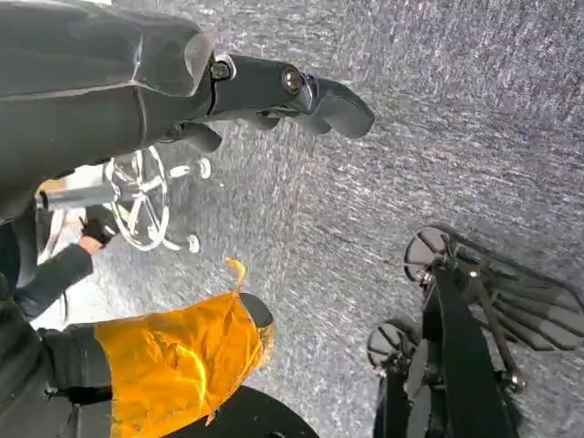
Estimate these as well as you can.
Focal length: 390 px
<question>Depth estimate for pixel (152,242), please. A rough figure will do. Say it as you would aloud.</question>
<answer>one hundred seven centimetres</answer>
<question>Depth estimate for pixel (182,179), please. A rough figure will do. Say it as you would aloud.</question>
<answer>ninety-eight centimetres</answer>
<question>Depth estimate for pixel (458,390), please. A rough figure will do. Say it as you would aloud.</question>
<answer>thirty-two centimetres</answer>
<question>Depth estimate for pixel (97,287), please. A rough figure will do. Say it as you would aloud.</question>
<answer>one hundred thirty-nine centimetres</answer>
<question>Depth estimate for pixel (571,402), please. A rough figure will do. Say it as you would aloud.</question>
<answer>fifty-three centimetres</answer>
<question>Depth estimate for pixel (133,213), please. A rough figure will do. Say it as you would aloud.</question>
<answer>one hundred ten centimetres</answer>
